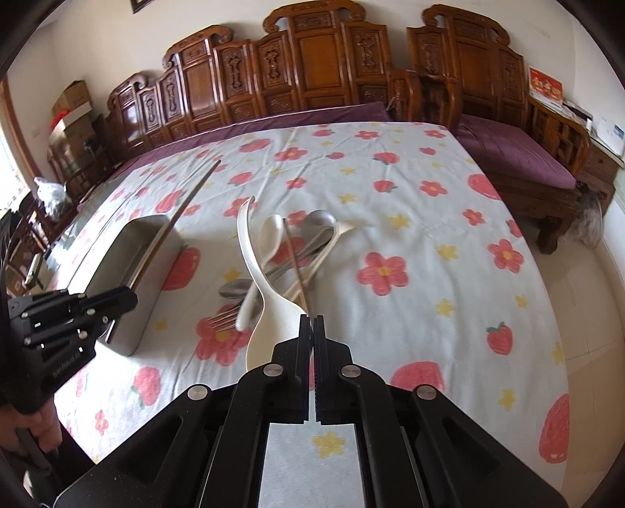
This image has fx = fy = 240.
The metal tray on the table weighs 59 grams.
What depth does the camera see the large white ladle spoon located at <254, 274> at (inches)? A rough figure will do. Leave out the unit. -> 6
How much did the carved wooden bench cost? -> The photo can't show that.
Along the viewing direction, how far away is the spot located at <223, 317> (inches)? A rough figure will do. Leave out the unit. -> 10
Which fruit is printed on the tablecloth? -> Strawberries
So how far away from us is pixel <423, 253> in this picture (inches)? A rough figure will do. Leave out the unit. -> 10
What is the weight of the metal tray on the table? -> 59 grams
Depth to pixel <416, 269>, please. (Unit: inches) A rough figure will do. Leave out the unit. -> 10
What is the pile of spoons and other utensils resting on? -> The pile of utensils is resting on the table covered with a patterned cloth.
